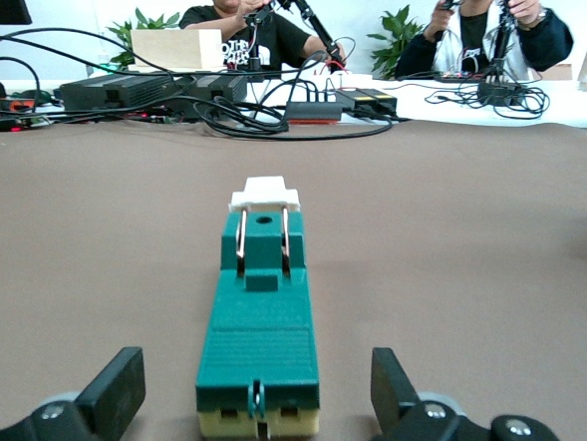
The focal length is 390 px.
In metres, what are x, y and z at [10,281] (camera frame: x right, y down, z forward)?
(-0.172, 0.037, 0.230)

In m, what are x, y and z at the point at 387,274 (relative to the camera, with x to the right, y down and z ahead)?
(0.058, 0.034, 0.240)

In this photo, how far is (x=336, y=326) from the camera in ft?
0.65

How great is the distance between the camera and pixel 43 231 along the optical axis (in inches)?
11.39

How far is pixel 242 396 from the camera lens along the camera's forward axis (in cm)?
12.9

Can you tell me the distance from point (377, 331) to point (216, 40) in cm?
104.9

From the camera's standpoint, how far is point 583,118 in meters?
0.70

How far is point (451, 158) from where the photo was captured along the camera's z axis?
1.502ft

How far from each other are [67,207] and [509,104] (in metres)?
0.82

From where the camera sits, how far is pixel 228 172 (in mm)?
410

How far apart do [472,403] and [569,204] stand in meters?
0.26

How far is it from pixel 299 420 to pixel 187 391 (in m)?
0.05

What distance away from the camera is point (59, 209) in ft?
1.07

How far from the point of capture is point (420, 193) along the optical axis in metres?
0.36

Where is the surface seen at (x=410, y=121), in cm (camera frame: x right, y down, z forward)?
(19.0, -16.1, 63.3)

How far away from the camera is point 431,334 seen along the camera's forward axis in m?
0.19

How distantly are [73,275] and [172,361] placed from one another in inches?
4.20

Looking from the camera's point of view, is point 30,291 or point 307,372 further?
point 30,291

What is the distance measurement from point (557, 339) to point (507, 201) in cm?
18.4

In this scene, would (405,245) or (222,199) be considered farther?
(222,199)

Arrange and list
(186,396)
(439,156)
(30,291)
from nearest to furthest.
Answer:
(186,396) < (30,291) < (439,156)

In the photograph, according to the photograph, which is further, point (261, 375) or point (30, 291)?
point (30, 291)

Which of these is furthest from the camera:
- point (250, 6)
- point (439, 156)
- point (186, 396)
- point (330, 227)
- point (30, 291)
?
point (250, 6)
